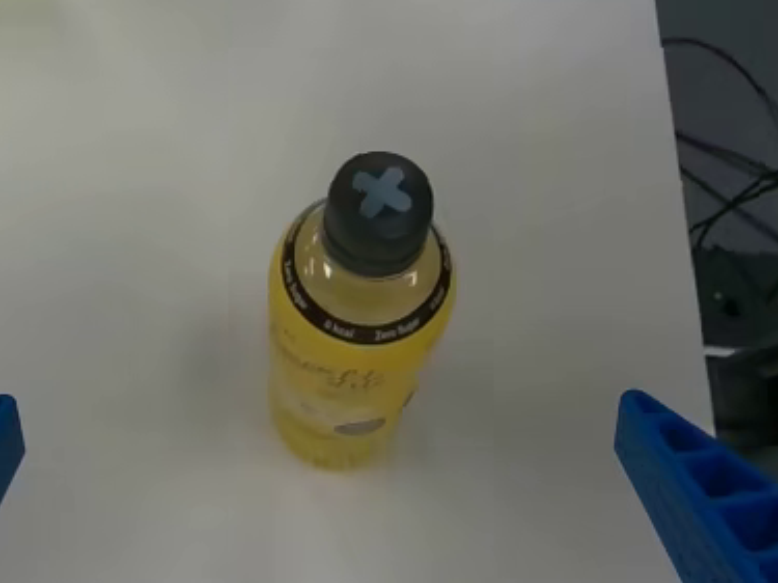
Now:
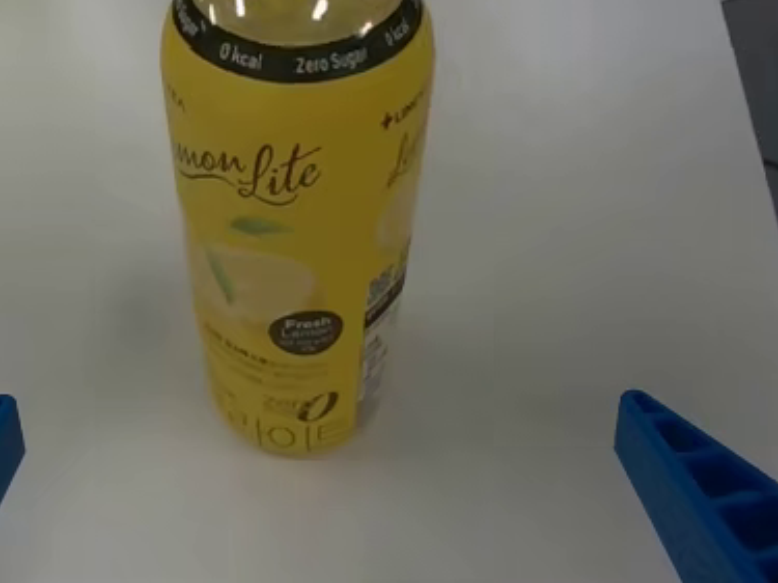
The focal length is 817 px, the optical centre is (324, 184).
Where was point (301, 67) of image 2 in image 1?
[379, 336]
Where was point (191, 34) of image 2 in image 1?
[302, 306]
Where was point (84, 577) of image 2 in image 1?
[202, 572]
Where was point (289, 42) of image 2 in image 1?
[371, 322]
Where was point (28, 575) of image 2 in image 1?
[163, 573]
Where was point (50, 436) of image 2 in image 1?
[158, 468]
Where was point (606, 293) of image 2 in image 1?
[557, 321]
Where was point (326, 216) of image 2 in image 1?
[384, 389]
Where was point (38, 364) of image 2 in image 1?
[137, 410]
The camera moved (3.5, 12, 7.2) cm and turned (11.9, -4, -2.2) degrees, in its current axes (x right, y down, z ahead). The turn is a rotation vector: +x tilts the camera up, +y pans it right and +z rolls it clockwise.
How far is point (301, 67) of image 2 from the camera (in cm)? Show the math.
Same point in image 1: (379, 336)
Lens distortion: small
With the camera's turn undone = (379, 336) rotated by (-11.9, 4, 2.2) degrees = (433, 527)
Shift in y = 527 - 67 = 460 px
Pixels from centre = 527 - 184 = 343 px
Depth = (focal length · move down - pixels from centre · move ahead) / shift = (817 · 12 - 343 · 7.2) / 460 = (9804 - 2469.6) / 460 = 7334.4 / 460 = 15.9 cm
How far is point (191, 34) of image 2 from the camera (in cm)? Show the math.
Same point in image 1: (302, 306)
Lens distortion: small
With the camera's turn undone = (302, 306) rotated by (-11.9, 4, 2.2) degrees = (351, 488)
Shift in y = 488 - 34 = 454 px
Pixels from centre = 488 - 184 = 304 px
Depth = (focal length · move down - pixels from centre · move ahead) / shift = (817 · 12 - 304 · 7.2) / 454 = (9804 - 2188.8) / 454 = 7615.2 / 454 = 16.8 cm
